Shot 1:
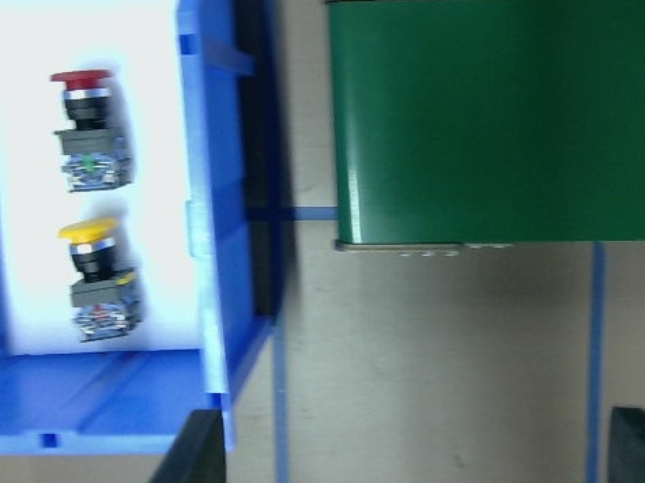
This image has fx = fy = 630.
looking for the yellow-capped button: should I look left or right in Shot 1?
left

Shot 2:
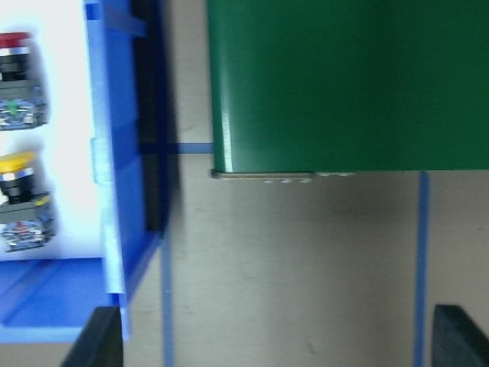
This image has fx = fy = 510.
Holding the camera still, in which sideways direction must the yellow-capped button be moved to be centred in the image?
right

